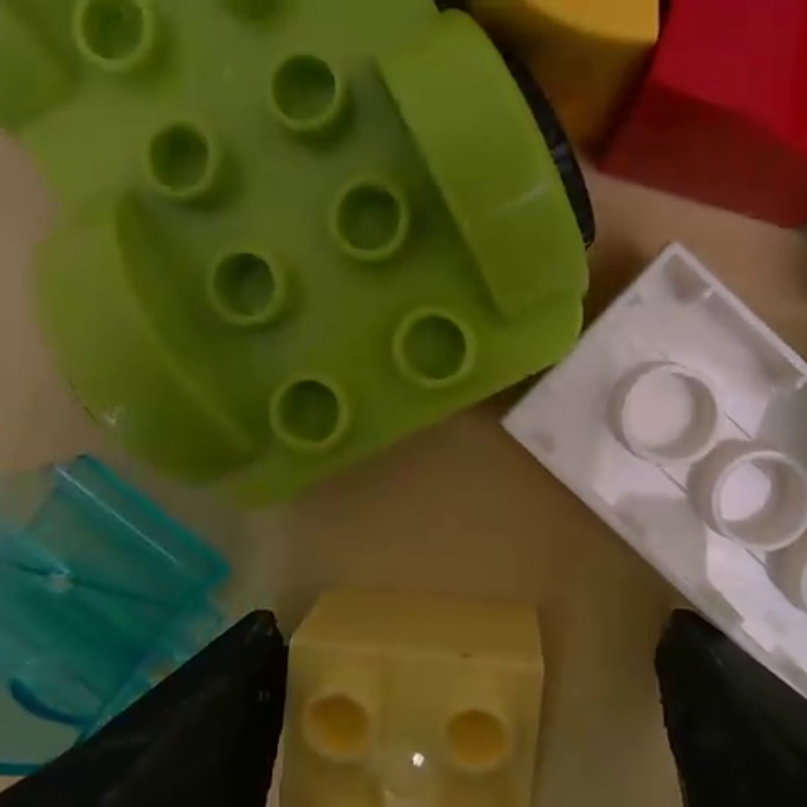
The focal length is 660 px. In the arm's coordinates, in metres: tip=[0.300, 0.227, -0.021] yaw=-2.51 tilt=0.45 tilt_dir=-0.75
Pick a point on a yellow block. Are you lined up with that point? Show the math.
Yellow block: pixel (411, 690)
Where the gripper would land: (468, 648)
Offset right in the picture ≈ -0.006 m
Offset up in the picture ≈ -0.001 m
Picture right, in the arm's axes = (cos(yaw), sin(yaw)) = (cos(-2.51), sin(-2.51)) = (-0.807, -0.590)
Picture up, in the arm's axes = (-sin(yaw), cos(yaw)) = (0.590, -0.807)
Move = offset right * picture right + offset up * picture up = -0.006 * (-0.807, -0.590) + (-0.001) * (0.590, -0.807) = (0.004, 0.004) m
New position = tip + move = (0.300, 0.227) + (0.004, 0.004) = (0.304, 0.231) m
Length of the move = sqrt(0.004^2 + 0.004^2) = 0.006 m
Lined up (within 0.02 m)? 0.006 < 0.02, so yes
